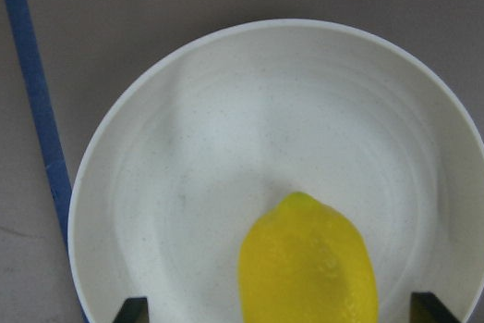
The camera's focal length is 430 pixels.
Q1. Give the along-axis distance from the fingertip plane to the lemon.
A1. Something like 9 mm.

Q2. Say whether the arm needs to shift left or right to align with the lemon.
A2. For the lemon, it's right.

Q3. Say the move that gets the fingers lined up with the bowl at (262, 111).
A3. That's 3 mm left and 70 mm up.

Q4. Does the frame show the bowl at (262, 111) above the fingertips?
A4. Yes.

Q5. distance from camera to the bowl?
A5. Estimated at 209 mm.

